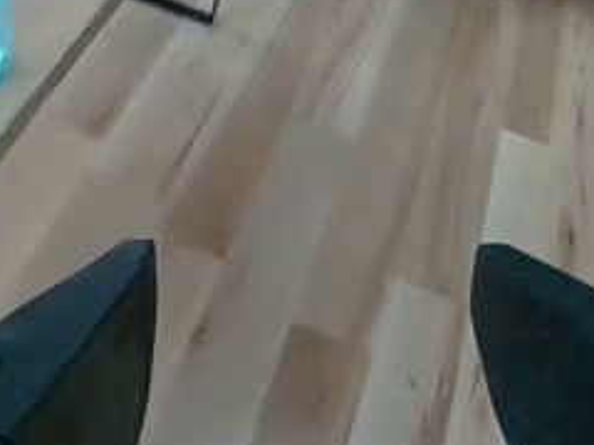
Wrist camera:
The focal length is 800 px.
- point (481, 391) camera distance: 0.42 m
- point (389, 290) z-depth: 0.44 m
- distance camera to point (1, 92): 0.27 m
- point (483, 379) camera range: 0.42 m
- farther one between point (483, 278) and point (446, 258): point (446, 258)
- camera depth of point (357, 13): 0.57 m
